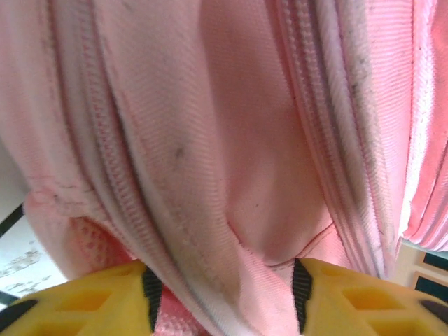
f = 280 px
delta to the bag at (164, 181) (gripper frame) (millimeters; positive means left and up and forward): 16, 39, -8
